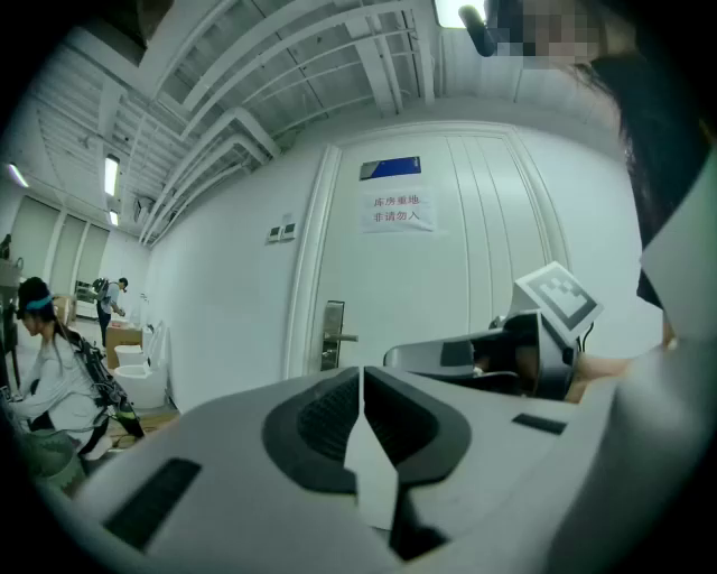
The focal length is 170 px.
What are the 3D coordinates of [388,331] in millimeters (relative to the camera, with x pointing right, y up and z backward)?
(97, -155, -557)

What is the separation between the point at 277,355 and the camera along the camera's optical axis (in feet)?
2.261

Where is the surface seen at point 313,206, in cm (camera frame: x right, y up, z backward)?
(-22.9, 38.9, -77.1)

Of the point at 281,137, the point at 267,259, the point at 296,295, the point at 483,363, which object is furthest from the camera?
the point at 281,137

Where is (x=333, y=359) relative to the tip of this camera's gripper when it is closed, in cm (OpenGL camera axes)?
(-10.5, -21.9, -48.1)

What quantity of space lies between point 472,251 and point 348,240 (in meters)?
0.467

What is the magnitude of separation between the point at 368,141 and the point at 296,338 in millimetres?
1083

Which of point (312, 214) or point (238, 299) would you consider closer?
point (312, 214)

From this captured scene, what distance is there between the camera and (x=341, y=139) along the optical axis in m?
0.864

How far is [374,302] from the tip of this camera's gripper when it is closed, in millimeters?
485

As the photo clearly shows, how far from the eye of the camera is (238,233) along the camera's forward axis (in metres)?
1.017

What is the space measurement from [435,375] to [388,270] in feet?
1.679

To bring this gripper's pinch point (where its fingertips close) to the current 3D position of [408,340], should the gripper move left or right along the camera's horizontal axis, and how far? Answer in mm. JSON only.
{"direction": "right", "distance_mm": 152}

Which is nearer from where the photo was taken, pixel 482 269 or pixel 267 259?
pixel 482 269

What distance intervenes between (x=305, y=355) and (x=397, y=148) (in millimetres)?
1064

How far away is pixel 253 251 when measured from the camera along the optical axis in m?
0.897

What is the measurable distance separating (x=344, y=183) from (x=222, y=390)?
142.1 centimetres

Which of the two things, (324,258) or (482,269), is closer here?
(482,269)

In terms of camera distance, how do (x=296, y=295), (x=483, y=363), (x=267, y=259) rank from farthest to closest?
(x=267, y=259) → (x=296, y=295) → (x=483, y=363)

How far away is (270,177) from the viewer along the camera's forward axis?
104.1 cm

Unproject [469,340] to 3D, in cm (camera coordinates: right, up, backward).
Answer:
(7.7, -3.8, -10.3)

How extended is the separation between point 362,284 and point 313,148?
104.4 centimetres

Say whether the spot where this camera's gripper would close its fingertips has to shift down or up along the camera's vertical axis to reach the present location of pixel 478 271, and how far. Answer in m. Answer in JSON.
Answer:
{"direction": "up", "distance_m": 0.100}

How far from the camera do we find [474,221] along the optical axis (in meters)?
0.523

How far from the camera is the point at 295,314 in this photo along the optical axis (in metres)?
0.676

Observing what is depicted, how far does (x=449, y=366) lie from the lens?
102 millimetres

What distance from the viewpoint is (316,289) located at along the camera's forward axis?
687mm
